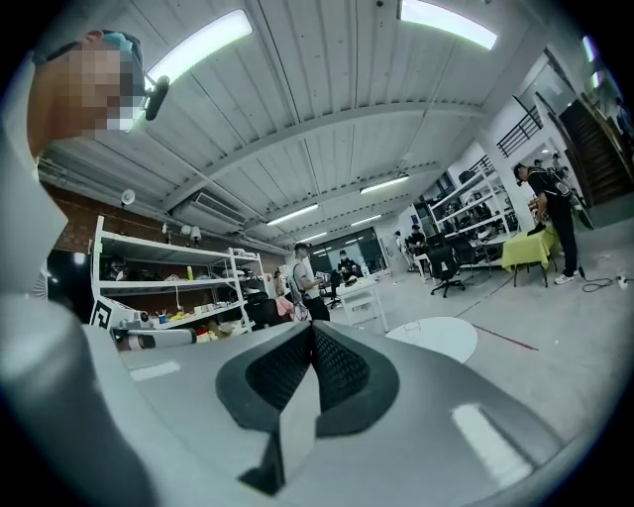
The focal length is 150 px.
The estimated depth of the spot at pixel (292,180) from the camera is 2760 millimetres.
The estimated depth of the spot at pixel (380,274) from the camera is 5454 millimetres.
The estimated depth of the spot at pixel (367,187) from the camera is 3112 millimetres.
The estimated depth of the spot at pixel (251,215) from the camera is 3498 millimetres.
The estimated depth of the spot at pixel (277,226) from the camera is 4587 millimetres.
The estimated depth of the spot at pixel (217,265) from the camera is 2812 millimetres.
